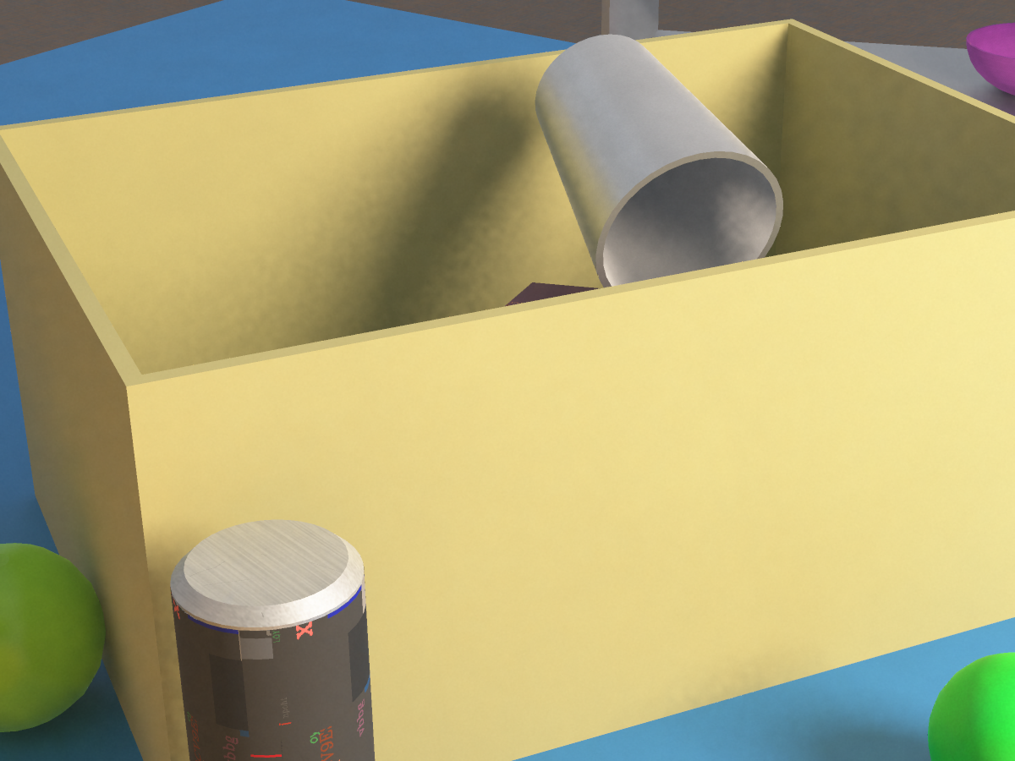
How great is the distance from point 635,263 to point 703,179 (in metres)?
0.047

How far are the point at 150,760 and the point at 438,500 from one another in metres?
0.141

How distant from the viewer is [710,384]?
59.8 cm

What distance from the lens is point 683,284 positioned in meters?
0.577

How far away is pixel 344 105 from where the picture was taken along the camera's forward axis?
78.1 cm

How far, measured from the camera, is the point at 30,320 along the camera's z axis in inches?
27.34

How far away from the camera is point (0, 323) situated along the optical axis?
3.189ft

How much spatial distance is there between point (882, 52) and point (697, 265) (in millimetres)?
1451

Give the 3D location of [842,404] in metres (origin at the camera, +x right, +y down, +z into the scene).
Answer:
(0.116, 0.008, 0.625)

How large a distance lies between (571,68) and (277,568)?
32.0 centimetres

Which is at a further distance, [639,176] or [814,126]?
[814,126]

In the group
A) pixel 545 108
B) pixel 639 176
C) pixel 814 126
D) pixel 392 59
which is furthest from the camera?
pixel 392 59

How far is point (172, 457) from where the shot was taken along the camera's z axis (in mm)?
528

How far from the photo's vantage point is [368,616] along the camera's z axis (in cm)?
58.0

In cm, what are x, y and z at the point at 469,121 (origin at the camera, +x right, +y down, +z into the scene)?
(-1.7, -11.6, 80.8)

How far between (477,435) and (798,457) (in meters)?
0.125

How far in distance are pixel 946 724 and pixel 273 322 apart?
36.3 centimetres

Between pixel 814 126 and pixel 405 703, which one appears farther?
pixel 814 126

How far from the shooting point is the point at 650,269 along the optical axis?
73.8 cm

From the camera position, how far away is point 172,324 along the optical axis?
790 millimetres

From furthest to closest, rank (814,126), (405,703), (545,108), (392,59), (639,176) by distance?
(392,59), (814,126), (545,108), (639,176), (405,703)

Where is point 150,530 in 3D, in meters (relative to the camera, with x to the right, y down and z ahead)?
(-0.106, 0.044, 0.535)

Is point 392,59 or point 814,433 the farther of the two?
point 392,59
